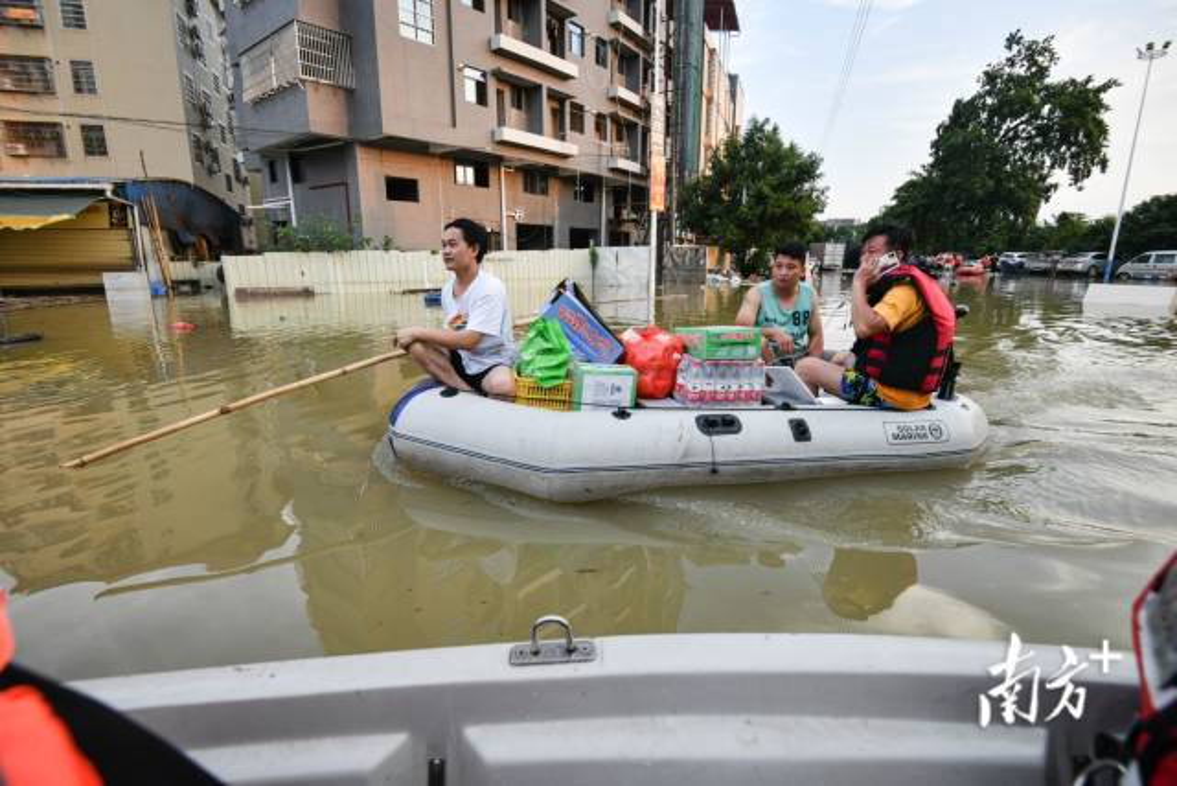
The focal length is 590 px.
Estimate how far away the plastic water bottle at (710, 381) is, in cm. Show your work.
Edges: (709, 361), (710, 403)
True size: about 28.8 cm
Apparent size = sqrt((710 - 709)^2 + (403 - 361)^2) = 42 px
Distance from the camera = focal length * true size / apparent size = 590 * 28.8 / 42 = 404.6 cm
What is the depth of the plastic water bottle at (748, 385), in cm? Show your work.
Edges: (751, 361), (749, 404)
True size: about 30.2 cm
Apparent size = sqrt((751 - 749)^2 + (404 - 361)^2) = 43 px
Distance from the camera = focal length * true size / apparent size = 590 * 30.2 / 43 = 414.4 cm
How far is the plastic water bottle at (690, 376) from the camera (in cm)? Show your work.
Edges: (689, 355), (687, 404)
True size: about 33.8 cm
Apparent size = sqrt((689 - 687)^2 + (404 - 355)^2) = 49 px
Distance from the camera = focal length * true size / apparent size = 590 * 33.8 / 49 = 407.0 cm
